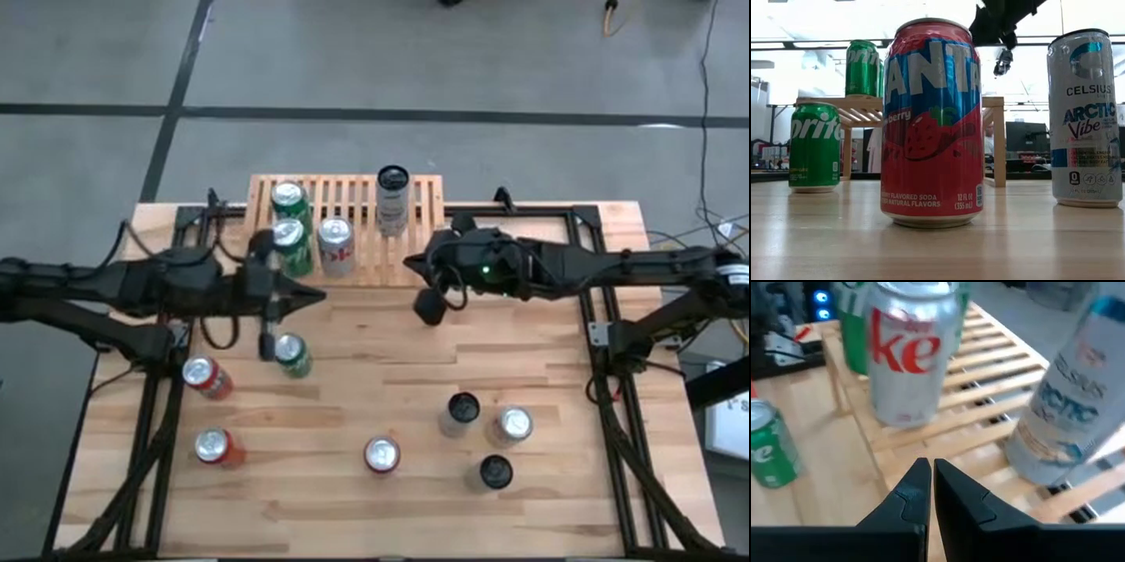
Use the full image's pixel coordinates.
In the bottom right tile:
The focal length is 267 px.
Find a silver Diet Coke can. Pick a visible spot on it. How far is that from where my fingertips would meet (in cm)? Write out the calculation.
Where the fingertips would meet: at (937, 471), depth ≈ 10.9 cm
Silver Diet Coke can: at (906, 355), depth ≈ 17.8 cm
Ahead = object depth - fingertip depth = 17.8 - 10.9 = 6.9 cm
Right of the fingertips ≈ -1.4 cm
Down from the fingertips ≈ -6.6 cm
Straight-line distance = √(ahead² + right² + down²) = √(6.9² + (-1.4)² + (-6.6)²) = 9.7 cm
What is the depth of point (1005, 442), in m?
0.243
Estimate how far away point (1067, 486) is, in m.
0.219
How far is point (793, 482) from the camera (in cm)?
38.4
